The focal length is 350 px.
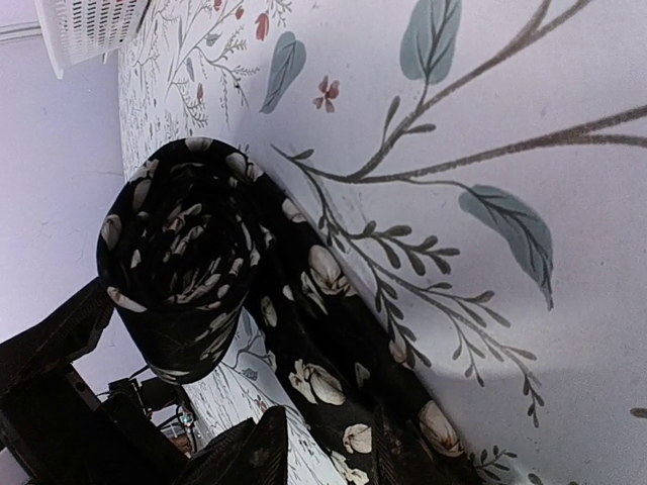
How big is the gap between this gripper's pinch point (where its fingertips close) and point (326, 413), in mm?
10

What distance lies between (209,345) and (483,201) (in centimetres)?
10.2

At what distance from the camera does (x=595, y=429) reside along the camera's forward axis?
0.151ft

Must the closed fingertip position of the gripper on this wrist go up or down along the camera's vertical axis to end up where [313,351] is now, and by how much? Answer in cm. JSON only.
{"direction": "up", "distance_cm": 1.8}

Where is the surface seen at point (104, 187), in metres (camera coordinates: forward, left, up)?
(0.650, 0.487, 0.117)

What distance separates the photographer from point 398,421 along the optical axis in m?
0.080

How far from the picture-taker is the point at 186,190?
125 millimetres

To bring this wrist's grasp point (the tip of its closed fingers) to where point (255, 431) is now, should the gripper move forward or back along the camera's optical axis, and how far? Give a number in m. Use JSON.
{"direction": "back", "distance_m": 0.019}

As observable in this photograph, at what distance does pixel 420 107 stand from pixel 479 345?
0.053 meters

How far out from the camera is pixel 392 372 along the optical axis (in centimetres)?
8.6

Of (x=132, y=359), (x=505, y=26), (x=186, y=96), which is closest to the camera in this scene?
(x=505, y=26)

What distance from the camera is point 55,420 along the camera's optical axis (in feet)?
0.335

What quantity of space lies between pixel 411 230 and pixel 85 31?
1.233 ft

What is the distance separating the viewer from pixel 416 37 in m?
0.064

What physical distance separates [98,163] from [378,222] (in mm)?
767

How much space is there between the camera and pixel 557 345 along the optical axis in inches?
2.08

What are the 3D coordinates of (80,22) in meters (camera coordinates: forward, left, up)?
(0.222, 0.229, 0.204)

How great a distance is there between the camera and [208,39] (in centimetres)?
15.2

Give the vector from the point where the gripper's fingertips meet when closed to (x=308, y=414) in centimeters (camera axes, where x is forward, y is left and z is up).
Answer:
(1.7, 0.7, -0.8)

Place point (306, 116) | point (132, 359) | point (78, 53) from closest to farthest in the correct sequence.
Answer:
point (306, 116), point (78, 53), point (132, 359)

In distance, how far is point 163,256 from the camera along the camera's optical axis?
0.120 m

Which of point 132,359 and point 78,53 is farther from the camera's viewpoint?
point 132,359

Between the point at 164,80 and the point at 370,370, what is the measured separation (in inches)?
10.46

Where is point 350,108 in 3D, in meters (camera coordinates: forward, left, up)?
(0.085, -0.007, 0.034)

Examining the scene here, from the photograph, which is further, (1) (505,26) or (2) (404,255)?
(2) (404,255)

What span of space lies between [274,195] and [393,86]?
5.7cm

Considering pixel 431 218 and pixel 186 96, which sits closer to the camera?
pixel 431 218
